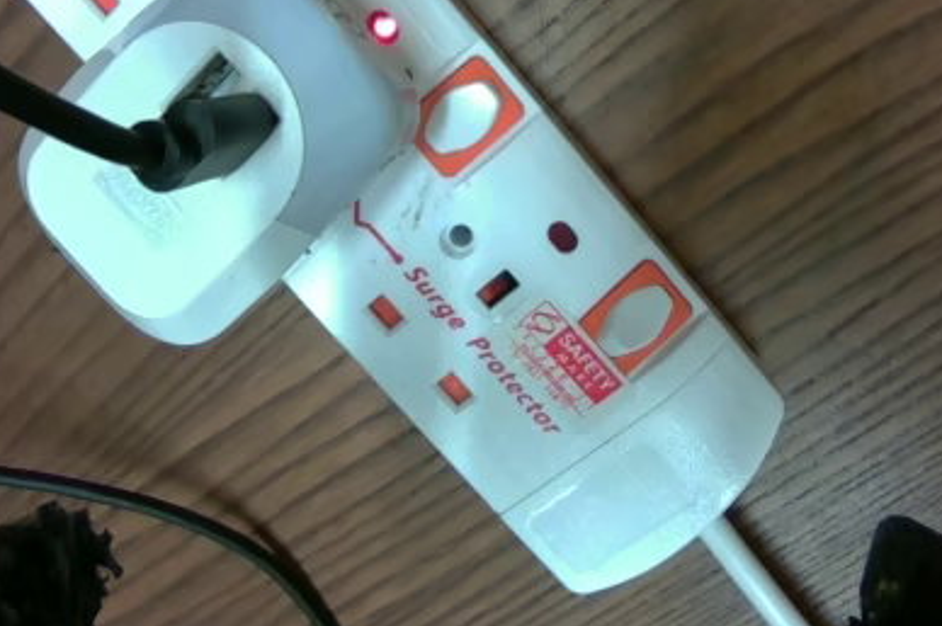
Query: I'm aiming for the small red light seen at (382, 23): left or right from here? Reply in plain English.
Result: Horizontally, the small red light seen at (382, 23) is offset from the gripper to the left.
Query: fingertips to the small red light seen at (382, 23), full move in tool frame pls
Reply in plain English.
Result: The hand-frame displacement from the fingertips to the small red light seen at (382, 23) is 21 millimeters left, 50 millimeters up and 87 millimeters forward.
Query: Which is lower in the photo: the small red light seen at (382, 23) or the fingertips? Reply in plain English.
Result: The fingertips are lower in the photo.
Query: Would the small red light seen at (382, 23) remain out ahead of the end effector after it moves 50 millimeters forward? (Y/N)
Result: Y
